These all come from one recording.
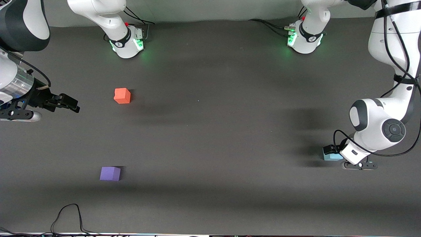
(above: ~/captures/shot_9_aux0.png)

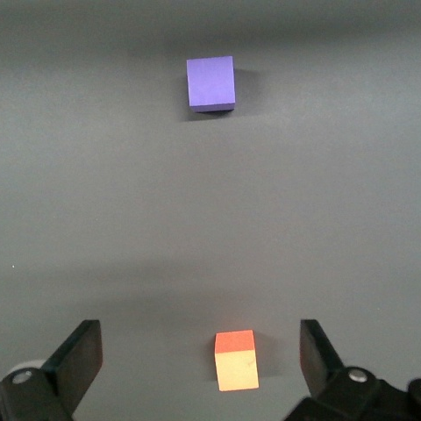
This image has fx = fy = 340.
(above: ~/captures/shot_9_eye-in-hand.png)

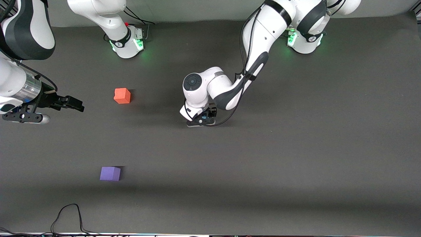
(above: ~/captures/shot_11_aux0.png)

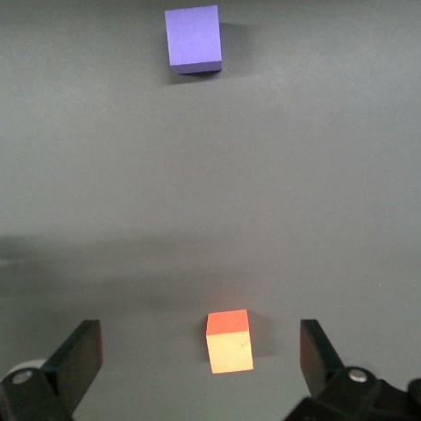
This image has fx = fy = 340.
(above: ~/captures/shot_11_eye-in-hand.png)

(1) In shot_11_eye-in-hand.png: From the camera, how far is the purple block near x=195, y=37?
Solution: 38.7 centimeters
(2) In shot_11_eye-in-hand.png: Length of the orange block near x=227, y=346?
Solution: 8.5 centimeters
